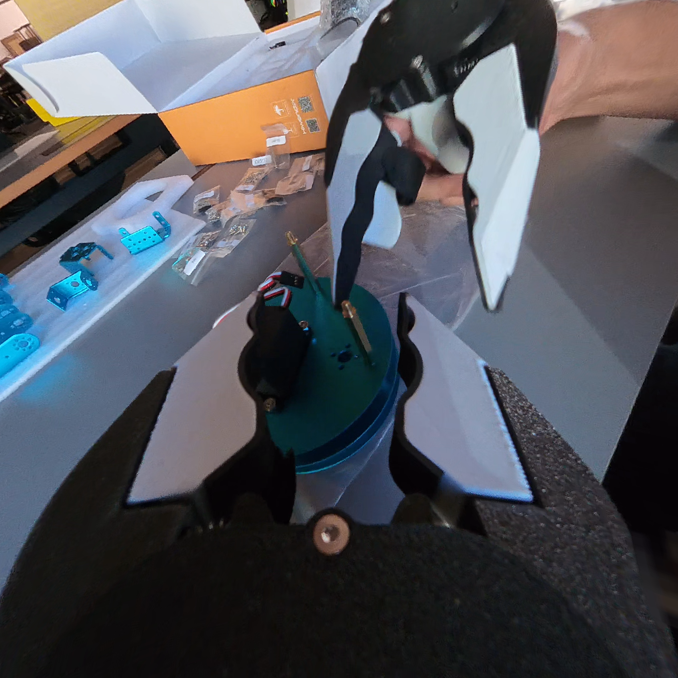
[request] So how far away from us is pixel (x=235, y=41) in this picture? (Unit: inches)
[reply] 24.0 in
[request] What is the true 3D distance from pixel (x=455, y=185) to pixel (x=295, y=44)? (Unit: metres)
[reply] 0.565 m
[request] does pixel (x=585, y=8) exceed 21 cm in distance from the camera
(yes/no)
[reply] yes
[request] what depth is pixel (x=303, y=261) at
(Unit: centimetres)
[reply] 18.9 cm
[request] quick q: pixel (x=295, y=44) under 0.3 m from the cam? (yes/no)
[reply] no
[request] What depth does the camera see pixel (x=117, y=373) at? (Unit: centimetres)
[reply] 29.5 cm
